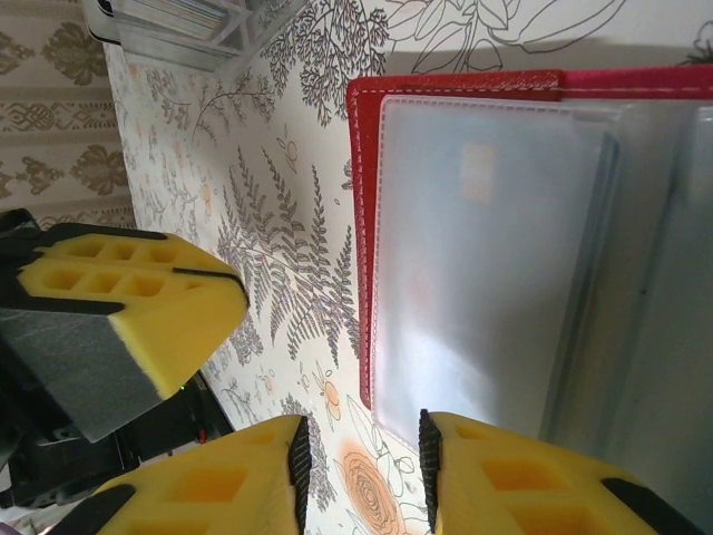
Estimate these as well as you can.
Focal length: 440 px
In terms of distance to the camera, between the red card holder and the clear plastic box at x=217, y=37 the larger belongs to the clear plastic box.
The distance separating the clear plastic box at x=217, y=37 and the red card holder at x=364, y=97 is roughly 7.8 cm.
